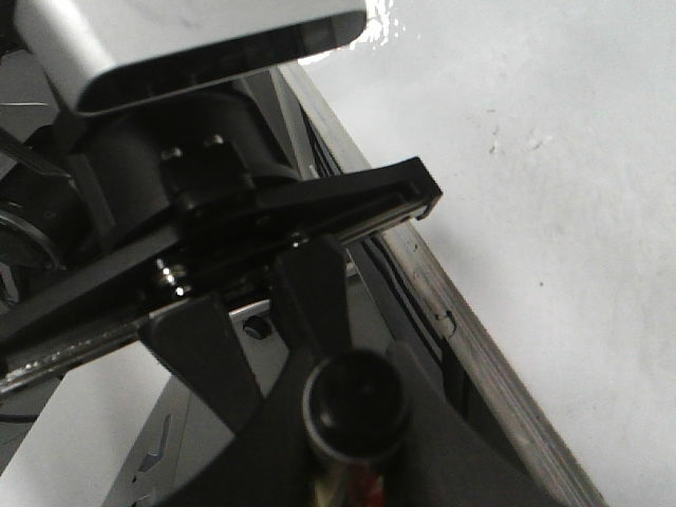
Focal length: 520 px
Between pixel (407,52) and pixel (620,139), the one more in the foreground is pixel (620,139).
The range from the camera to pixel (563,442) is 210 mm.
The camera sees pixel (617,160) at a depth of 225 mm.
Of pixel (401,266) and pixel (650,91), the lower depth value goes to pixel (650,91).
The distance between the lens and pixel (221,36) is 113 mm.
